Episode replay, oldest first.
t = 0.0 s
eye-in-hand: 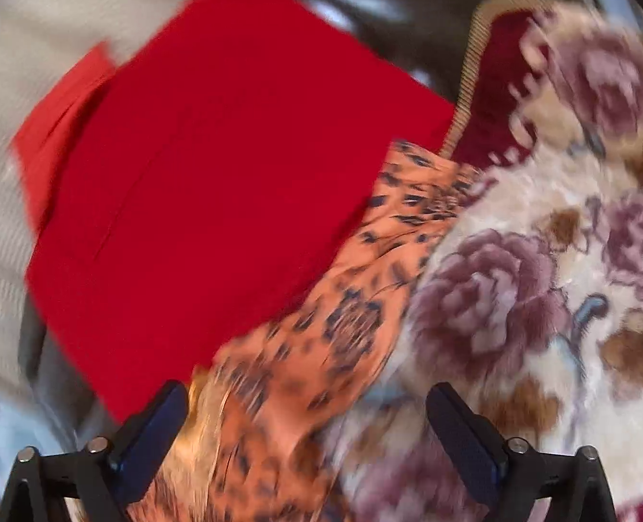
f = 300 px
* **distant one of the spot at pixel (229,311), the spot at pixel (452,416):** The spot at pixel (229,311)
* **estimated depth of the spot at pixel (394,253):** 252 millimeters
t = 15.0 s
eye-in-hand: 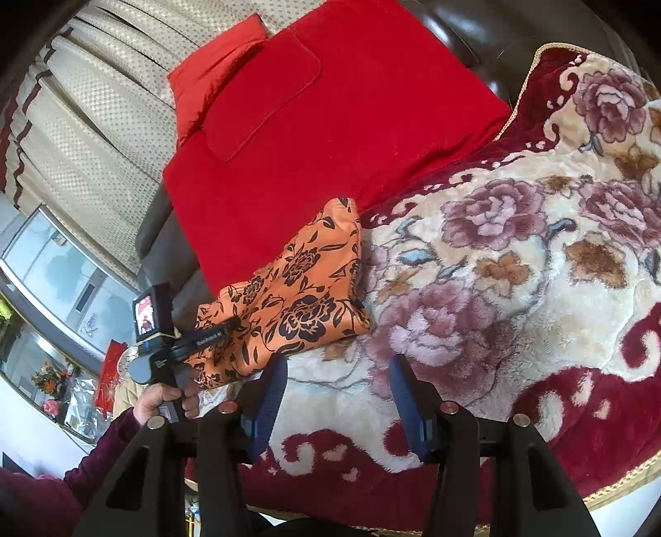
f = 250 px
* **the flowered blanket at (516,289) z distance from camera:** 169 millimeters
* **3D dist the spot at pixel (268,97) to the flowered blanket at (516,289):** 578 millimeters
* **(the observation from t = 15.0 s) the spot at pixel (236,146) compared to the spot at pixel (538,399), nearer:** The spot at pixel (538,399)
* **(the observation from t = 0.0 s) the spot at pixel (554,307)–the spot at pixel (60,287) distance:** 771 millimeters
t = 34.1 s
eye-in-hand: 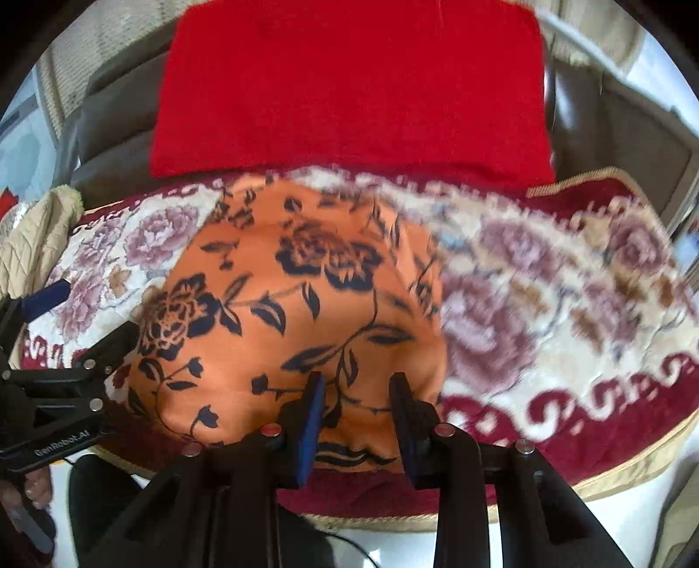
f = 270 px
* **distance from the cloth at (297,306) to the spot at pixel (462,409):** 150 millimeters
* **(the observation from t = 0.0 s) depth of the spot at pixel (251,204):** 367 millimeters
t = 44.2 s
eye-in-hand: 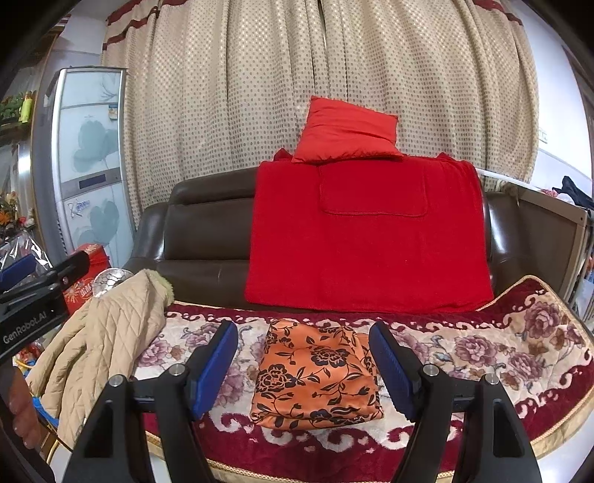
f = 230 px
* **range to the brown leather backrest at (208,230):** 834 millimeters
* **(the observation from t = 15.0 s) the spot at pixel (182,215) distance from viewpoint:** 635 millimeters
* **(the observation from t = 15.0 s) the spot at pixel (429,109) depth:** 327 millimeters
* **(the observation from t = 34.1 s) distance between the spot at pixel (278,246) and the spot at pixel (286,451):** 149 millimeters
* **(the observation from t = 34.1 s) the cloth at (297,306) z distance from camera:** 160 millimeters
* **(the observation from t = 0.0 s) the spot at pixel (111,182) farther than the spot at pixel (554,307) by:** 267 millimeters
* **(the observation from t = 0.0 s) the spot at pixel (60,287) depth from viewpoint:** 453 millimeters
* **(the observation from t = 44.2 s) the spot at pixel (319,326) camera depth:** 603 millimeters
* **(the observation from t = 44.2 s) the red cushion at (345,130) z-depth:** 788 millimeters
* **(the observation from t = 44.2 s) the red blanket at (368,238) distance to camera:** 706 millimeters
